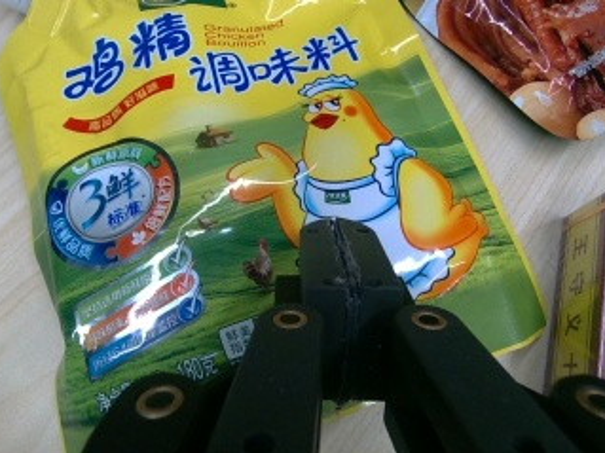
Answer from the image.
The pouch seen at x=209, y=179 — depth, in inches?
4.7

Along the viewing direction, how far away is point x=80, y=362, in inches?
4.3

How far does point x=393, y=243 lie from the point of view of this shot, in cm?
11.6

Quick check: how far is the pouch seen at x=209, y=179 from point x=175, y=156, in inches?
0.5

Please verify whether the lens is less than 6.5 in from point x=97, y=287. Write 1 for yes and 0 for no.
1

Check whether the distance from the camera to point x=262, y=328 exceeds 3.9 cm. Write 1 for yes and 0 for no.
1

